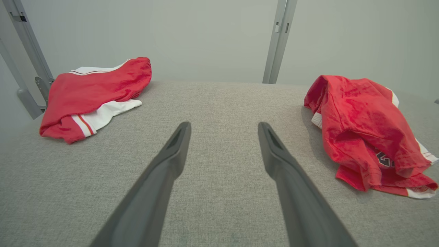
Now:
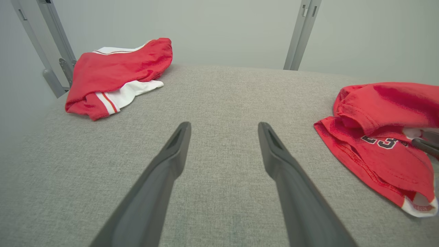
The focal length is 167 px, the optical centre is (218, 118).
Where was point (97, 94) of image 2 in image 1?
[73, 117]
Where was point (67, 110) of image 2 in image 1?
[41, 134]
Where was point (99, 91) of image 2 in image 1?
[75, 113]
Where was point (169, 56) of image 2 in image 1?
[148, 74]
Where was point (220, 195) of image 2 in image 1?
[196, 212]
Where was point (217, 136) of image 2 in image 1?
[194, 153]
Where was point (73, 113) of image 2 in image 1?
[48, 137]
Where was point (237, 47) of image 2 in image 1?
[217, 62]
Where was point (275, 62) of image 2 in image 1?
[254, 75]
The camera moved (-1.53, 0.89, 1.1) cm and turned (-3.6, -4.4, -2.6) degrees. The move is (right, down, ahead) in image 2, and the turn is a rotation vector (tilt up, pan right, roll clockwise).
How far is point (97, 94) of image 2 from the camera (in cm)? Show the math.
Match in image 1: (73, 117)
Lens distortion: too large to triangulate
Depth ~ 24.4 cm
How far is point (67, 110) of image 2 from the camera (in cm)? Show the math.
Match in image 1: (41, 134)
Lens distortion: too large to triangulate
Depth ~ 23.7 cm
